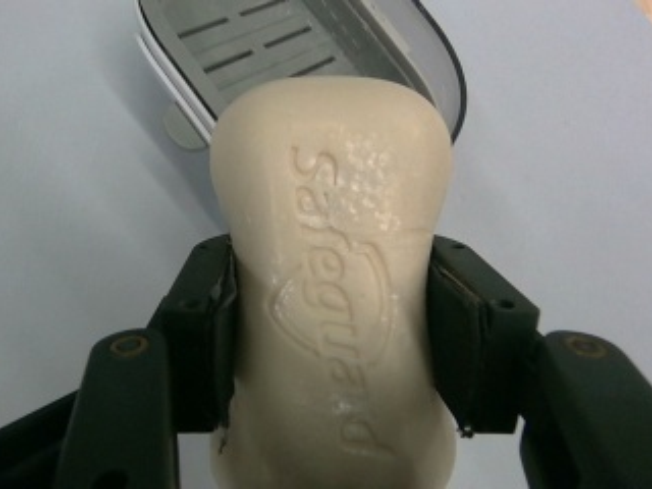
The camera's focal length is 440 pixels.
**Question:** How much more remote from the camera is the grey slotted oval soap dish located at 308,45 than the spot at 278,445? [cm]
**Answer:** 8.1 cm.

**Question:** Can you tell me whether the spot at 526,219 or the spot at 153,109 is closer to the camera?
**Answer:** The spot at 153,109.

**Question:** i need the depth for the spot at 624,121
[cm]
**Answer:** 24.3 cm.

